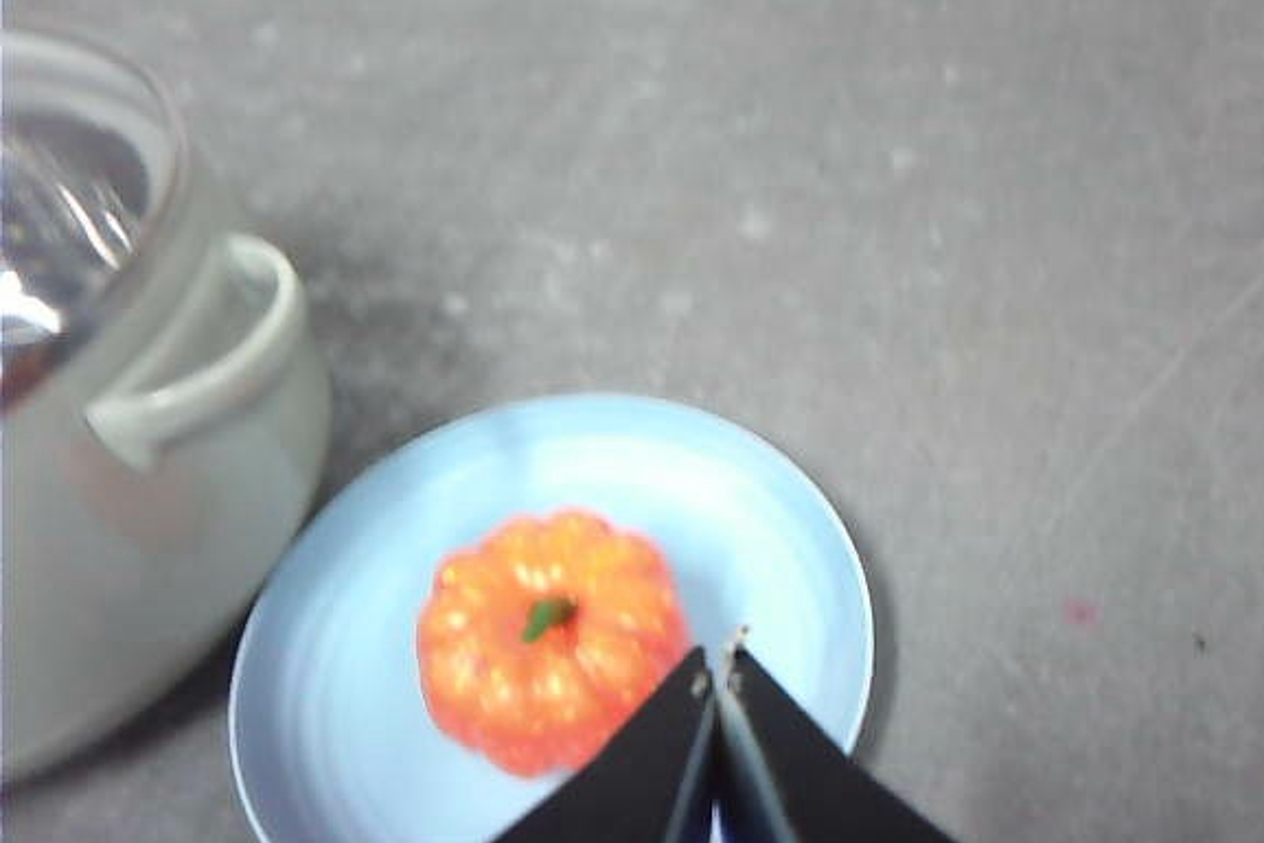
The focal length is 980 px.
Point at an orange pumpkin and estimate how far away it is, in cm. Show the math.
Position in the image: (553, 627)
Endpoints: (451, 737), (628, 534)
Span in pixels = √((628 − 451)² + (737 − 534)²) = 269 px
True span ≈ 7.6 cm
Distance = focal length × true span / span in pixels = 980 × 7.6 / 269 = 27.7 cm
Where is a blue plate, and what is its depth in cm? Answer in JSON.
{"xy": [347, 769], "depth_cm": 31.0}
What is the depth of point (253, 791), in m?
0.289
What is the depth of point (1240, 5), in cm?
56.4
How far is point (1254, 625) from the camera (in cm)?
32.6
